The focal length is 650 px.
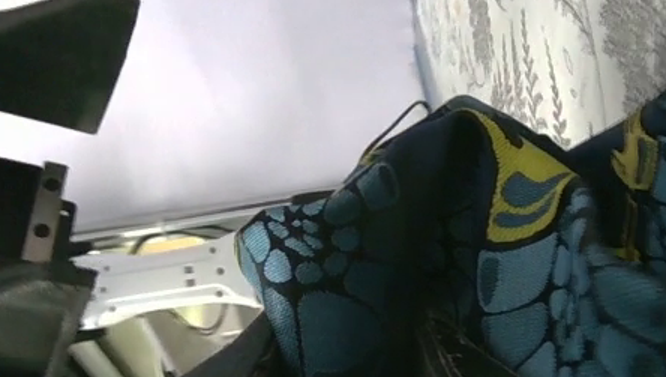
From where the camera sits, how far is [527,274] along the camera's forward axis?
102 millimetres

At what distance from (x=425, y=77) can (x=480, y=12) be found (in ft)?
1.11

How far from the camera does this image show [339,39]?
2.413 feet

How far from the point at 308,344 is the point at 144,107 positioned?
2.390 ft

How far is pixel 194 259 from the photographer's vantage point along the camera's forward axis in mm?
520

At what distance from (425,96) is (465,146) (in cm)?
56.9

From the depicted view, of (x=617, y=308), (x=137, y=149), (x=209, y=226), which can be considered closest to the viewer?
(x=617, y=308)

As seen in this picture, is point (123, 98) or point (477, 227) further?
point (123, 98)

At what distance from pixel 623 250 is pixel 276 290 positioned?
0.189ft

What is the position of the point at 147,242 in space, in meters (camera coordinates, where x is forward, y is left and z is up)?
(0.896, 0.253, -0.075)

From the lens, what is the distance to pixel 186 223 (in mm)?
907

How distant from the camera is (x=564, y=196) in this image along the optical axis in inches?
4.00

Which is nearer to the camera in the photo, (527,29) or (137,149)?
(527,29)

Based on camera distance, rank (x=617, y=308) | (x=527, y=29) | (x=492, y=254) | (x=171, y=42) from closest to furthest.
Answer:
1. (x=617, y=308)
2. (x=492, y=254)
3. (x=527, y=29)
4. (x=171, y=42)

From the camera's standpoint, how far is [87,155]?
2.752ft

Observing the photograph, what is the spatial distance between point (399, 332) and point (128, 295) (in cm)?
46.1

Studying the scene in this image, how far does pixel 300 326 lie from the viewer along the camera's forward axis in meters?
0.11

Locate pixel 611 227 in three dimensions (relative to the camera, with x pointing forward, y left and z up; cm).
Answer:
(10.7, -4.7, -0.7)

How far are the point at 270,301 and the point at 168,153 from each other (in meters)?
0.76

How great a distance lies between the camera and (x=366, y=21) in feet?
2.37

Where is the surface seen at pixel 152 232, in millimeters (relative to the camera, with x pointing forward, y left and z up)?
(907, 249, -61)

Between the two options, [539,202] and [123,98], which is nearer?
[539,202]

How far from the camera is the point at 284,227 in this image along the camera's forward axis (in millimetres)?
109
